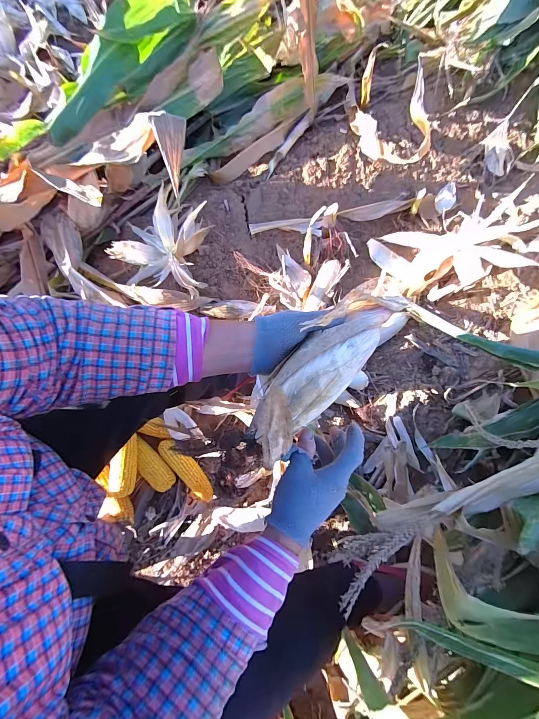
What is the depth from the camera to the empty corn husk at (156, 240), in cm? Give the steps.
Opposite edges: (160, 187), (160, 285)
True span across the view ≈ 27.5 cm
Span in pixels = 285 − 187 = 98 px
Focal length ≈ 300 px
Distance from the camera = focal length × true span ÷ span in pixels = 300 × 27.5 ÷ 98 = 84.2 cm
